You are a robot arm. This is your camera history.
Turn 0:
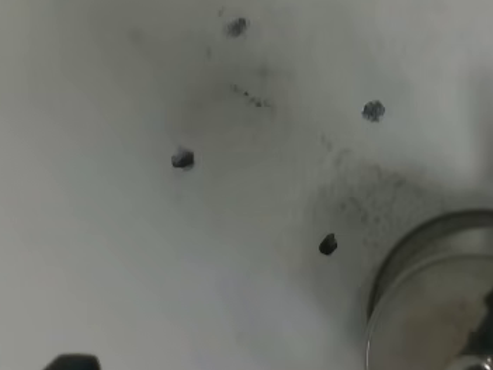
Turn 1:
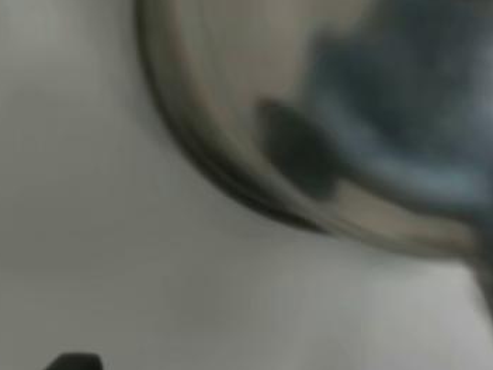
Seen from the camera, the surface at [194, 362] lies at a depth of twenty centimetres.
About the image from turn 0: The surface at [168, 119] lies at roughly forty centimetres from the camera.
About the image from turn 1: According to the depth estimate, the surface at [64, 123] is nineteen centimetres from the camera.
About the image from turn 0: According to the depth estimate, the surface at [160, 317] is forty-one centimetres from the camera.
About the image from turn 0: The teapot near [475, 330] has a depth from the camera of twenty-six centimetres.
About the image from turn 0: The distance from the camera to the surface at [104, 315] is forty-two centimetres.
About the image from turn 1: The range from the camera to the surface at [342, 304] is twenty centimetres.
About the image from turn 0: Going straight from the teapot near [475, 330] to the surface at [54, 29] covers twenty-six centimetres.
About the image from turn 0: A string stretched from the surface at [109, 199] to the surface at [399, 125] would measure fourteen centimetres.
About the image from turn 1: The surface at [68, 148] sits nineteen centimetres from the camera.
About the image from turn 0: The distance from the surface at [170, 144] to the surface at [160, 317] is eight centimetres.
